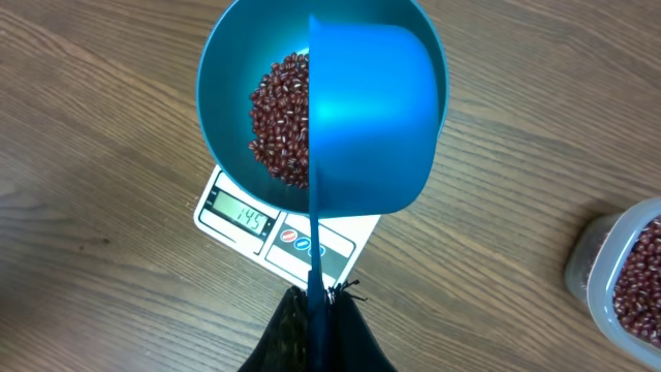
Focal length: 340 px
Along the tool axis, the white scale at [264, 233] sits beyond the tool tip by 19 centimeters.
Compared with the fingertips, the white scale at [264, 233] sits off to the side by 6 centimeters left.
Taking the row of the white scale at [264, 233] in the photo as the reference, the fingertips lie below it.
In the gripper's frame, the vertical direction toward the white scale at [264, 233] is down.
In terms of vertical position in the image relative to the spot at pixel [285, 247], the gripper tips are further down.
